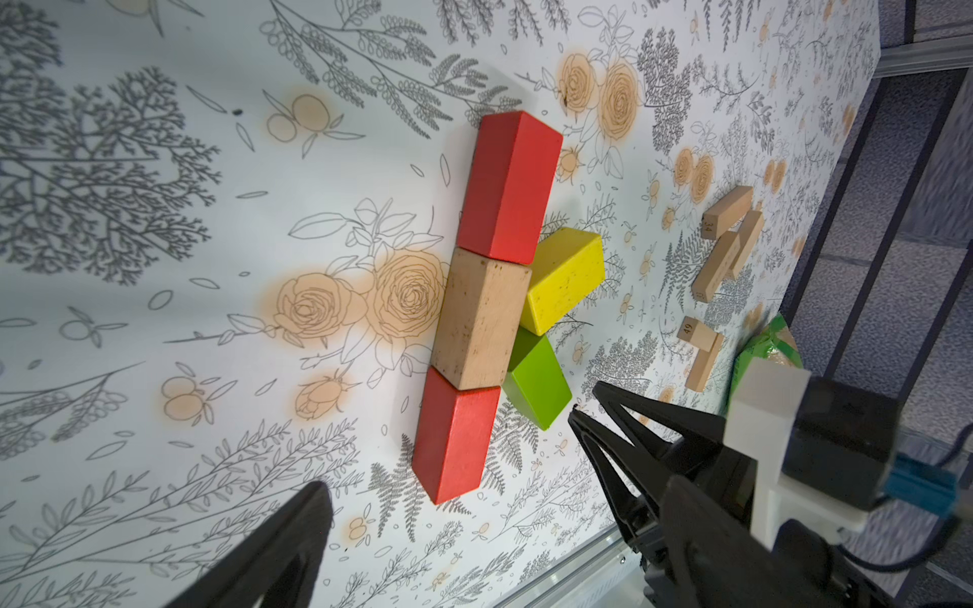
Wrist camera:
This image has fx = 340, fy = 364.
fingertips to the tan block at pixel x=488, y=283 along approach axis: 7.7 cm.
the yellow block at pixel x=569, y=258 vertical alignment error from the gripper's centerline, hand camera: Up by 2.5 cm.
horizontal and vertical gripper correction for the red block at pixel x=518, y=146: Right by 1.1 cm, up by 7.8 cm.
lateral move to align with the green block at pixel x=535, y=385: Right by 2.5 cm.
the tan block at pixel x=488, y=283 vertical alignment error from the gripper's centerline, hand camera: Up by 2.6 cm.
the yellow block at pixel x=569, y=258 left/right from fingers: Right by 4.2 cm.
the green block at pixel x=535, y=385 observed depth: 19.4 cm.
the red block at pixel x=518, y=146 distance along gripper axis: 9.2 cm.
